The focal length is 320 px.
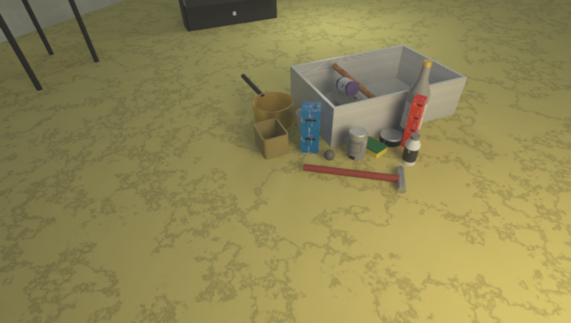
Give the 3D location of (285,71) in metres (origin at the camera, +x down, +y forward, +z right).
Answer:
(-0.495, 1.747, -0.002)

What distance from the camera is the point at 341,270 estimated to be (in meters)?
0.816

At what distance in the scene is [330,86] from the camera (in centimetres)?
152.6

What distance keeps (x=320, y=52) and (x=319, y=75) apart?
56.2 centimetres

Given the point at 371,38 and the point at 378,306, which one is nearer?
the point at 378,306

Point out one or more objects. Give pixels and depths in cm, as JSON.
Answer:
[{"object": "can", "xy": [391, 137], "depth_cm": 119.5}, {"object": "pot", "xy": [271, 105], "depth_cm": 141.0}, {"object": "box", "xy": [310, 126], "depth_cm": 111.4}, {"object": "bottle", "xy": [411, 150], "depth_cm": 108.0}]

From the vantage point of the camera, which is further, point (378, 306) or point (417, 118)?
point (417, 118)

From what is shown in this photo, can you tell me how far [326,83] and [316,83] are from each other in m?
0.050

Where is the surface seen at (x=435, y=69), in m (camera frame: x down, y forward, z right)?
(-0.403, 1.391, 0.659)

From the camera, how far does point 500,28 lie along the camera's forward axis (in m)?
2.200

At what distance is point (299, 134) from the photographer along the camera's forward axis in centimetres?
126.2

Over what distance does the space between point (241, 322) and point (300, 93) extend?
3.055 ft

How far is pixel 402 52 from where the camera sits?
1.558m

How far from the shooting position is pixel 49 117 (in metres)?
1.435

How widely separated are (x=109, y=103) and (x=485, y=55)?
2066 millimetres

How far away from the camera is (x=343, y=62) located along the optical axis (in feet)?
4.820

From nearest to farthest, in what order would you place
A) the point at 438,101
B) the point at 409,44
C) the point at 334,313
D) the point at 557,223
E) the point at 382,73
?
the point at 334,313 → the point at 557,223 → the point at 438,101 → the point at 382,73 → the point at 409,44

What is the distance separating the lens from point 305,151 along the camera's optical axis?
118.7 cm
